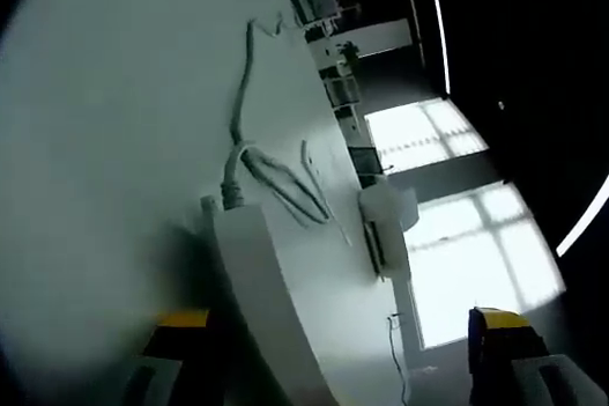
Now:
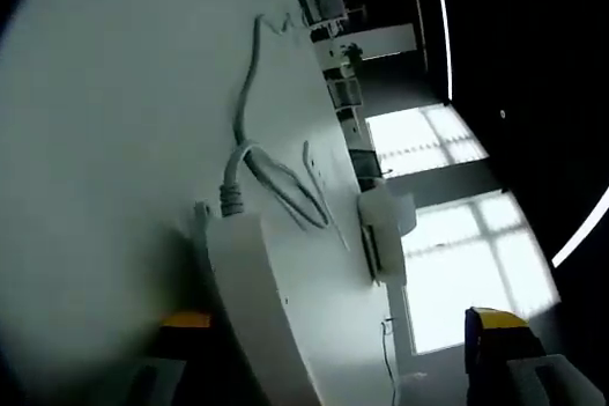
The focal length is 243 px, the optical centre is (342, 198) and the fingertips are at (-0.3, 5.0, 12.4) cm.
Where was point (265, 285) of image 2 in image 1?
[273, 276]
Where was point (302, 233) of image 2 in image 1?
[302, 229]
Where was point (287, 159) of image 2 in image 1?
[284, 157]
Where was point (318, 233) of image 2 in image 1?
[319, 229]
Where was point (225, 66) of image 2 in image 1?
[221, 71]
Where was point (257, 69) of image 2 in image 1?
[251, 72]
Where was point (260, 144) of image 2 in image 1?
[257, 143]
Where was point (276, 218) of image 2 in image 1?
[276, 214]
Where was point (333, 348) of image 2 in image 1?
[339, 345]
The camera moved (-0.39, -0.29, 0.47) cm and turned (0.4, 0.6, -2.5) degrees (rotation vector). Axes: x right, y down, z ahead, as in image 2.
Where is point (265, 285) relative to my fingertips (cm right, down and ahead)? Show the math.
Same point in image 1: (273, 276)
Lens distortion: too large to triangulate
Estimated depth ≈ 8.8 cm
Right of the camera ≈ -3.0 cm
Down from the camera ≈ 3.4 cm
Offset = (right, down, depth) - fingertips = (-3.0, 3.4, 8.8) - (-0.3, 5.0, 12.4) = (-2.7, -1.6, -3.6) cm
Would closing now pinch that exact spot? maybe
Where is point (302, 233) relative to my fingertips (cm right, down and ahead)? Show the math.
Same point in image 1: (302, 229)
Lens distortion: small
With the camera's turn undone = (302, 229) rotated by (-0.4, -0.6, 2.5) degrees = (298, 229)
Shift in x = 298 - 302 = -4 px, too small to triangulate
Estimated depth ≈ 29.0 cm
Right of the camera = (x - centre x) × depth / focal length = (302 - 342) × 29.0 / 243 = -4.8 cm
Down from the camera = (y - centre y) × depth / focal length = (233 - 198) × 29.0 / 243 = 4.2 cm
Offset = (right, down, depth) - fingertips = (-4.8, 4.2, 29.0) - (-0.3, 5.0, 12.4) = (-4.5, -0.8, 16.6) cm
Would closing now pinch that exact spot? no
